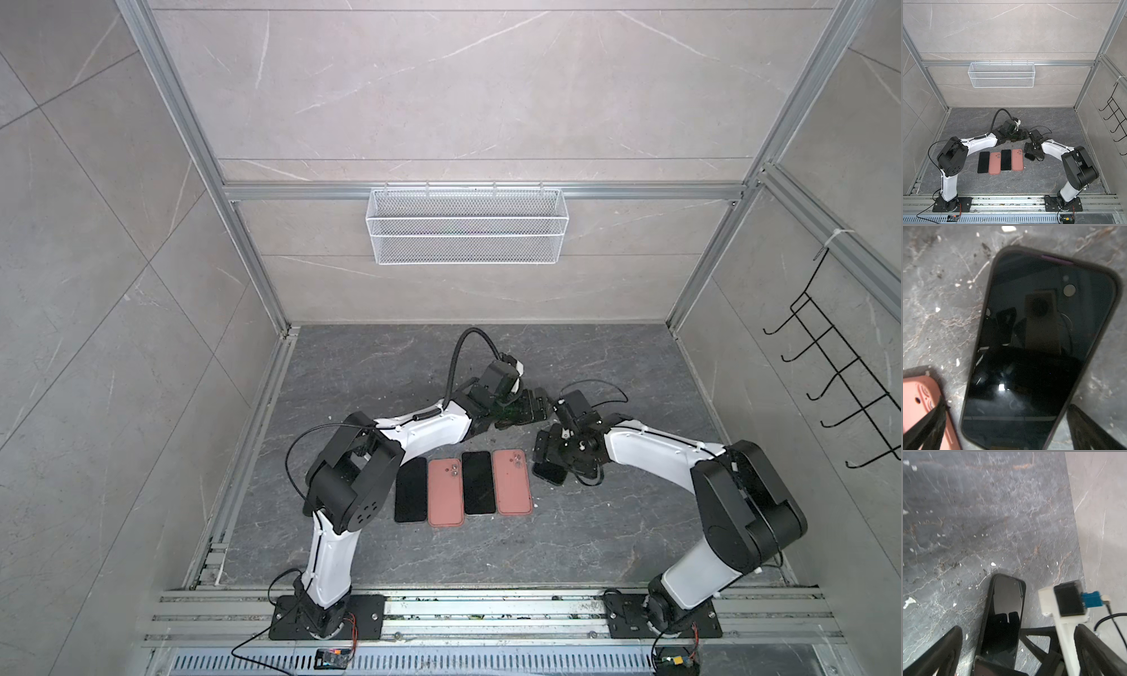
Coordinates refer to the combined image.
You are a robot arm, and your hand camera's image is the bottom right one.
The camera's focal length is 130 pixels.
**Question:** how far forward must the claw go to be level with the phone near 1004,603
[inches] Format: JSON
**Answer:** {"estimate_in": 4.2}

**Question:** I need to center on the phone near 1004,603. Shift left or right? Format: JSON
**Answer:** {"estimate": "left"}

